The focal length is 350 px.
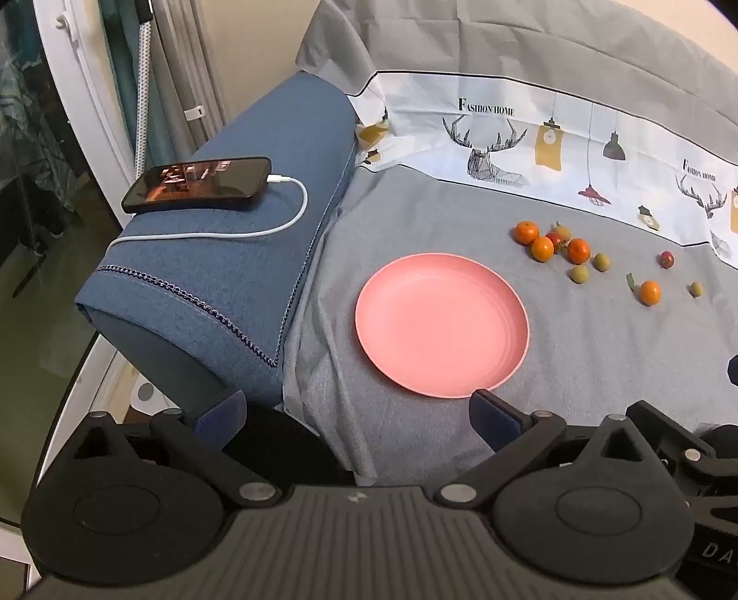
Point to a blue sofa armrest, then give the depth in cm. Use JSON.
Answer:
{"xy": [221, 277], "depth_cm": 27.3}

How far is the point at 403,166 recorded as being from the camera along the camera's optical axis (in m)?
0.60

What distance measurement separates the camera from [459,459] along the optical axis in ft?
1.01

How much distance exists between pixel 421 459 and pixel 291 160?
0.38 m

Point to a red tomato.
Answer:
(667, 259)

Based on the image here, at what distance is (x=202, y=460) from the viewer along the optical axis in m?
0.07

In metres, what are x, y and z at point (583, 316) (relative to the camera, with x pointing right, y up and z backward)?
(0.303, -0.011, -0.395)

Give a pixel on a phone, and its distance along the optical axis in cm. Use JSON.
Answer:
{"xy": [198, 183], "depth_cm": 30.9}

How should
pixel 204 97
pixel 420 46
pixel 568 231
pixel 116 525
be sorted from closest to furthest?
pixel 116 525 → pixel 568 231 → pixel 420 46 → pixel 204 97

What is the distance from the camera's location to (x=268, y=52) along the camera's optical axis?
0.76 meters

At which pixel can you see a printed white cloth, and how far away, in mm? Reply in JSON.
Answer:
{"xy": [531, 138], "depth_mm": 610}

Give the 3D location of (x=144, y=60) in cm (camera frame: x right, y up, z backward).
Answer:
(-44.5, 51.2, -46.0)

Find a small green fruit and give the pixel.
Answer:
(696,289)

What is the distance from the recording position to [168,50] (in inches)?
20.29

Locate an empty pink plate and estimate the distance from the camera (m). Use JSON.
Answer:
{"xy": [441, 323], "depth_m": 0.395}

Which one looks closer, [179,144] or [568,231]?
[568,231]

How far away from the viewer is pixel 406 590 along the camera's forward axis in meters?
0.04

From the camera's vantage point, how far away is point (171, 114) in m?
0.66

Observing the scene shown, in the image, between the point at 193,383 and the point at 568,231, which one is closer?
the point at 193,383

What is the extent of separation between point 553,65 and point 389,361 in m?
0.69

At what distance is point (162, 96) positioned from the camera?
0.61 metres

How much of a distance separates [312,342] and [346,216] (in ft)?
0.71

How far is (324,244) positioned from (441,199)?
0.760 ft
